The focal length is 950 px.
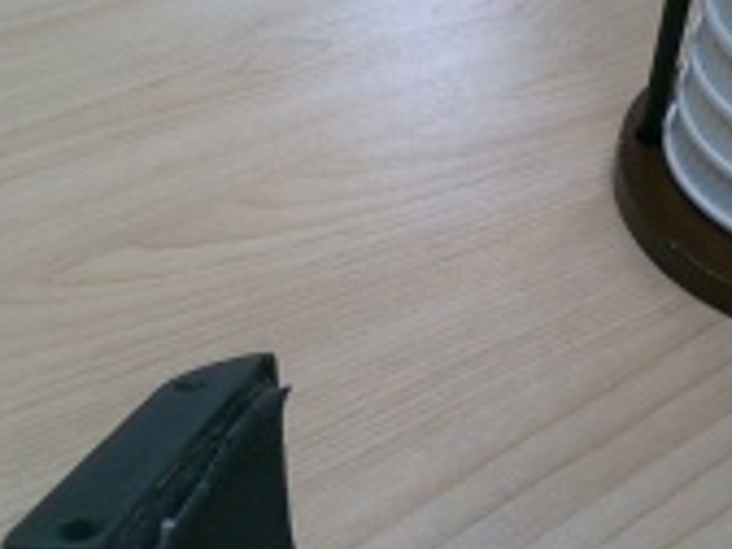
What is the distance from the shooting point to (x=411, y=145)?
0.28 metres

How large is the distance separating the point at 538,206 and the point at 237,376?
7.11 inches

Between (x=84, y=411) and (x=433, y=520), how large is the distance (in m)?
0.08

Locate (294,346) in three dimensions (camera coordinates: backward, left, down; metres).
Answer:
(-0.233, 0.016, 0.018)

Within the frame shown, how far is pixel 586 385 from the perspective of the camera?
8.76 inches

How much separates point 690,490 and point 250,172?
147 millimetres

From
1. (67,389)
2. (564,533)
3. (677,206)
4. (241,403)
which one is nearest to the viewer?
(241,403)

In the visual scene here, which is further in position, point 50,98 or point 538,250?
point 50,98

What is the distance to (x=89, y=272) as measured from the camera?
0.25 meters

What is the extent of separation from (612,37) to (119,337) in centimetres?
18.6

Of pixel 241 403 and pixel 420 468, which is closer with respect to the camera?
pixel 241 403

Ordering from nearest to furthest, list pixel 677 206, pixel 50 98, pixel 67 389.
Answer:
pixel 67 389 < pixel 677 206 < pixel 50 98

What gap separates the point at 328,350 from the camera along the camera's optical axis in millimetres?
232

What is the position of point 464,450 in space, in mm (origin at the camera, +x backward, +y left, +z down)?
(-212, -22, 40)

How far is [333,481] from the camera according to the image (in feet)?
0.68

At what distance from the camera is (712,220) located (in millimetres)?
242

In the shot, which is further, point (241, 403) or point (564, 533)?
point (564, 533)

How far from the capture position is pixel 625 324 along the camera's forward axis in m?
0.23

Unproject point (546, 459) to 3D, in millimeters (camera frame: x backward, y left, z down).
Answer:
(-210, -41, 42)

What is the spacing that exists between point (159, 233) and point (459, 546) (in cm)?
11.6

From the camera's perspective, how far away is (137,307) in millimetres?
242

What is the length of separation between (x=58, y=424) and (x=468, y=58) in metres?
0.17

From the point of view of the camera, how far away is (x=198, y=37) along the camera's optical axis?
314 mm
